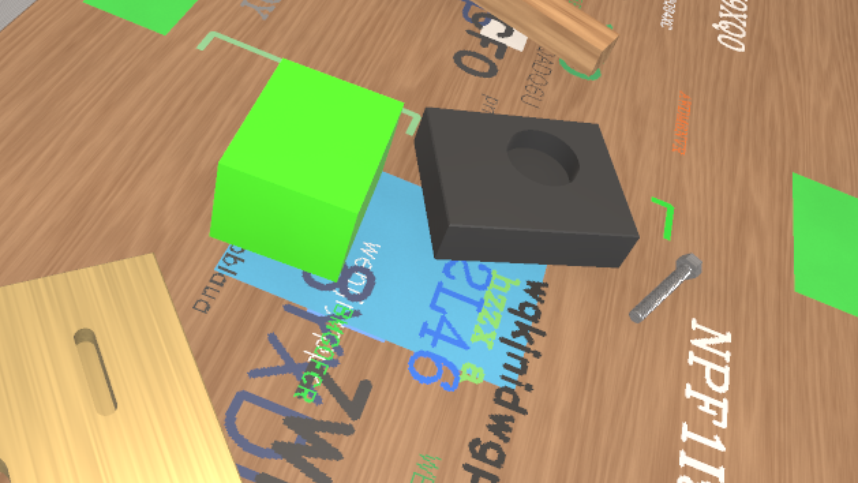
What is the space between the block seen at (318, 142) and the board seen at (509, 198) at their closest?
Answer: ~1.4 cm.
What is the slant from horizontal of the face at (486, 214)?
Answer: ~0 degrees.
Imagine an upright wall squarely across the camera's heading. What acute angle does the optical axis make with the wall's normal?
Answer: ~48 degrees.
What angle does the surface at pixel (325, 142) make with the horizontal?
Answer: ~0 degrees.
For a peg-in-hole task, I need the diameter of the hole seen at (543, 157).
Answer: ~2.7 cm.
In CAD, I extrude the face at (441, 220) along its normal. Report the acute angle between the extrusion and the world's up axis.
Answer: ~89 degrees.
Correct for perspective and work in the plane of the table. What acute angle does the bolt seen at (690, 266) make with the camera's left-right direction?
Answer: ~46 degrees.
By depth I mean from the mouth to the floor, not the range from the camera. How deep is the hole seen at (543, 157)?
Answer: ~0.9 cm.
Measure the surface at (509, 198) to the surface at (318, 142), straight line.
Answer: ~6.8 cm.
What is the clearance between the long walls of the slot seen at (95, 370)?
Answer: ~0.5 cm.
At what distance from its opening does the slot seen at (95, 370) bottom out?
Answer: ~0.7 cm.
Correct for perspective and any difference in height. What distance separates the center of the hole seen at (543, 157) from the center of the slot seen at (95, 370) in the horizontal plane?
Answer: ~16.1 cm.
